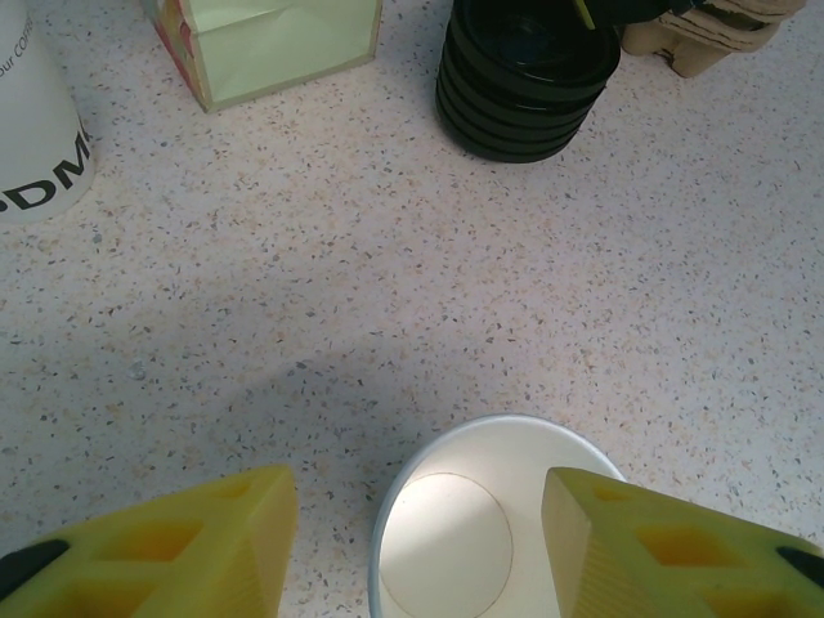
Checking alignment with the cup @ <46, 164>: does the arm go left or right?
left

Is the gripper going to be short of the cup @ <46, 164> even after moving 6.3 centimeters in the direction it points?
yes

Which way in the onboard image, up or down, gets the tool pointing at the cup @ <46, 164>?
up

